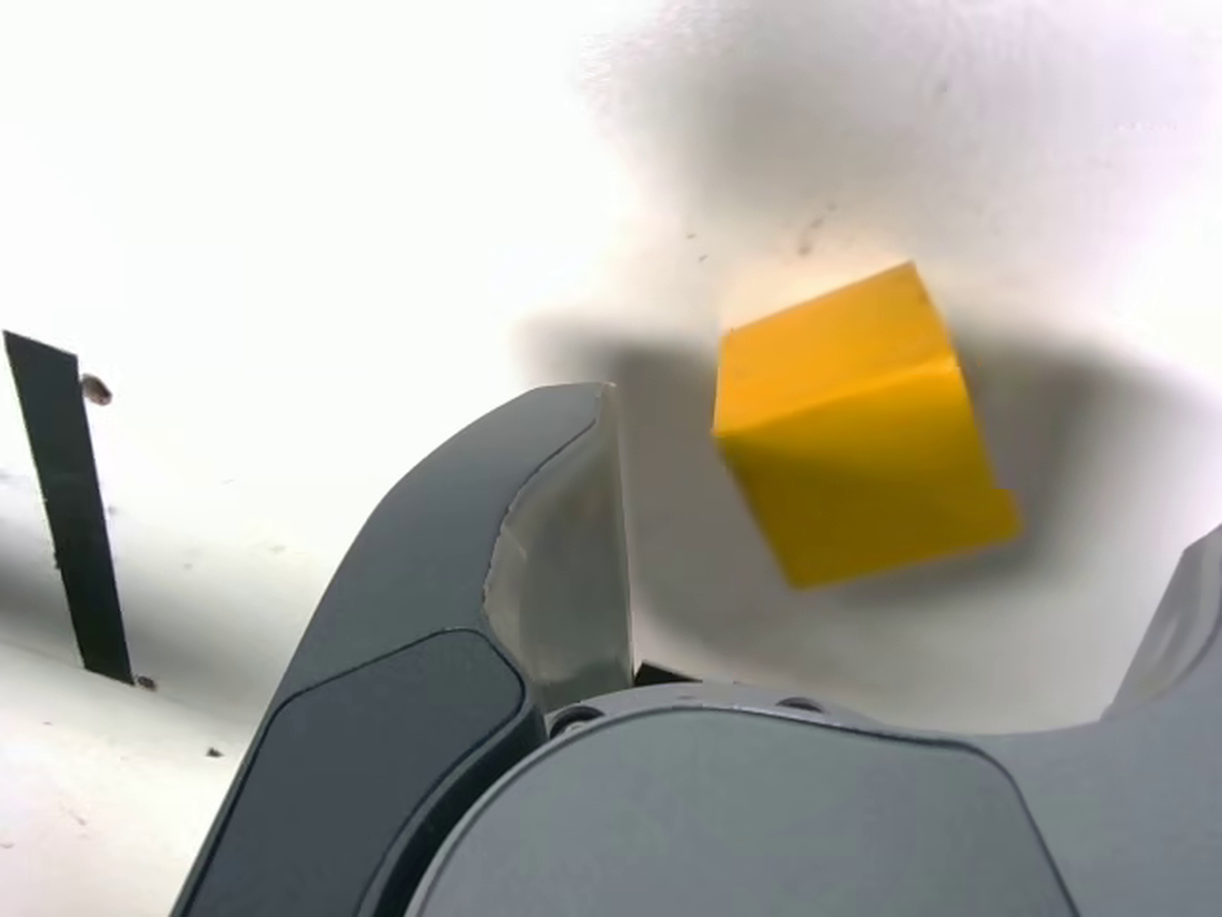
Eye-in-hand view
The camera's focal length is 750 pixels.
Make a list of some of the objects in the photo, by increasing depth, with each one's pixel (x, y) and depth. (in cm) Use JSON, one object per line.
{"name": "yellow cube", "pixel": [844, 423], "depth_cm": 11.8}
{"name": "black tape strip", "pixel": [46, 381], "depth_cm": 20.0}
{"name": "black tape strip", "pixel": [648, 673], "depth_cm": 22.7}

